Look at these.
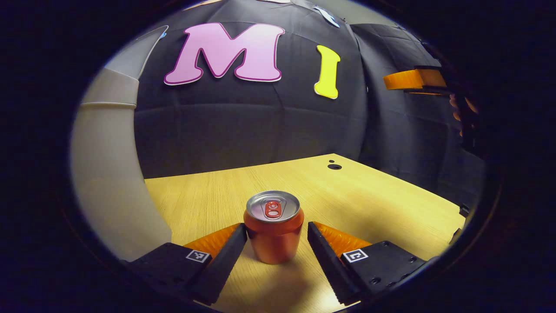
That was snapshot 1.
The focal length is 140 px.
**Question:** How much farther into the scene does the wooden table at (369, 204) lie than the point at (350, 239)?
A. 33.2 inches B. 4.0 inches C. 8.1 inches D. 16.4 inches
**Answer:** C. 8.1 inches

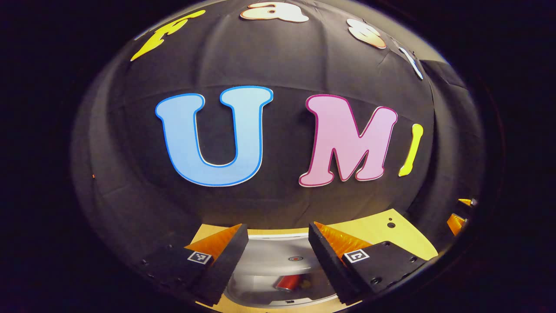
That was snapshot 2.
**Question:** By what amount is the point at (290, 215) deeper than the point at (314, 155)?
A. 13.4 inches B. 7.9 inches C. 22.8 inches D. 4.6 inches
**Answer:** D. 4.6 inches

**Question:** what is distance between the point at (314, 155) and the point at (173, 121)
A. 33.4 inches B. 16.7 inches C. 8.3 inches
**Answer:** B. 16.7 inches

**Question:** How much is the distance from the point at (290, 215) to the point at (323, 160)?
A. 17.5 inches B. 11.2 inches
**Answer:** B. 11.2 inches

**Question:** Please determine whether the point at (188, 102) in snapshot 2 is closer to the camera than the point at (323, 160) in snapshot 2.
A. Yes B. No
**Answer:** A. Yes

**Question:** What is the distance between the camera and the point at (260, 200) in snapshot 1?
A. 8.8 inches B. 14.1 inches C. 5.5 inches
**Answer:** C. 5.5 inches

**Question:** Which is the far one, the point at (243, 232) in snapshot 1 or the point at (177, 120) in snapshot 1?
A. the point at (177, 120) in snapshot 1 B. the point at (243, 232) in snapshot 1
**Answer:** A. the point at (177, 120) in snapshot 1

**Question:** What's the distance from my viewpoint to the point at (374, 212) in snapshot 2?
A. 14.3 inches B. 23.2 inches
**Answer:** B. 23.2 inches

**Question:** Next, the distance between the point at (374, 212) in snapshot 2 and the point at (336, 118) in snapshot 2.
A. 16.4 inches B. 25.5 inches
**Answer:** B. 25.5 inches

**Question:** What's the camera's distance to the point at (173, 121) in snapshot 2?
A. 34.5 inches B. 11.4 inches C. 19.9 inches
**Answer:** B. 11.4 inches

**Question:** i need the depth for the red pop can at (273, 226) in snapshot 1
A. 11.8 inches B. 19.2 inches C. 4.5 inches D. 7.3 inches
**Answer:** C. 4.5 inches

